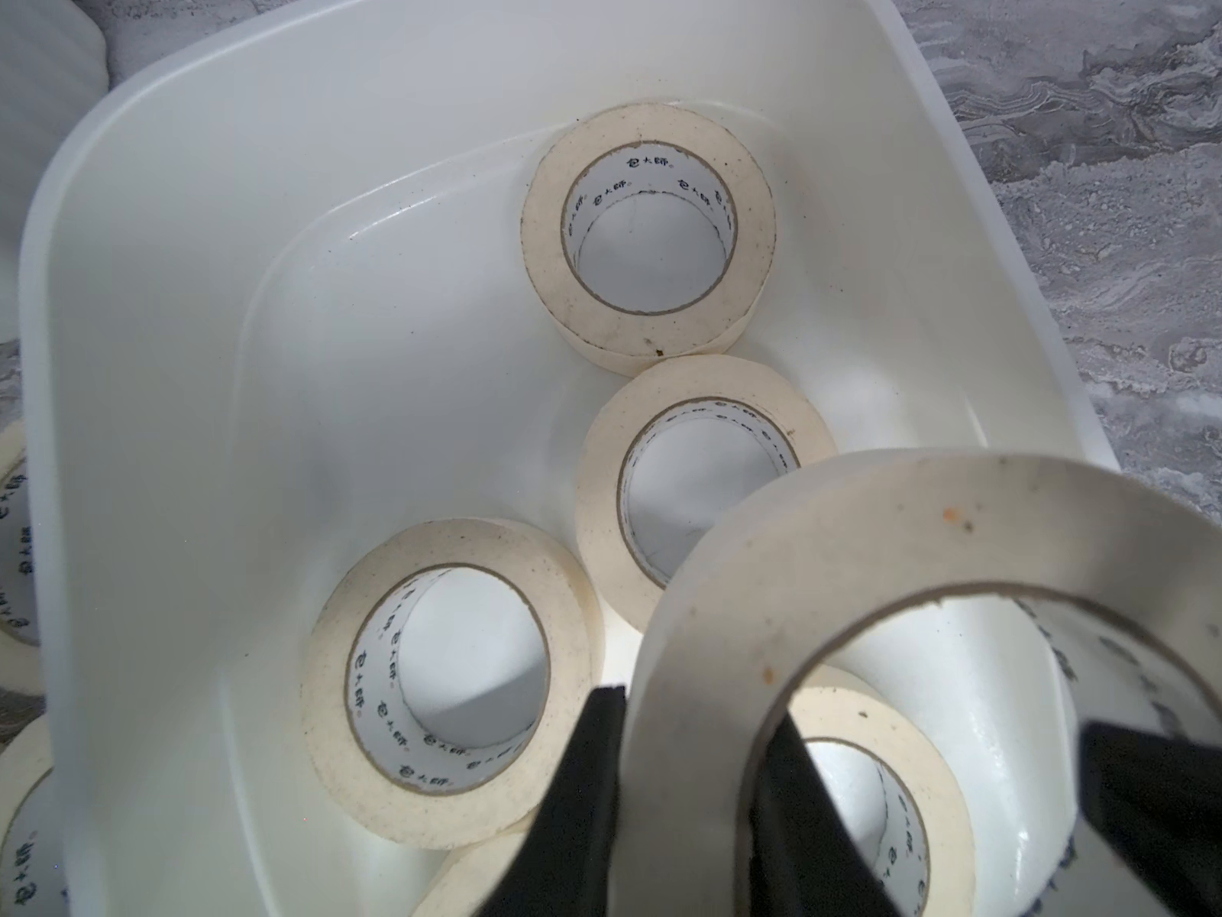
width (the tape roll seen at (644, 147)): 0.116 meters.
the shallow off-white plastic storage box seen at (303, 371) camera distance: 0.255 meters.
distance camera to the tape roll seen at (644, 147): 0.245 meters.
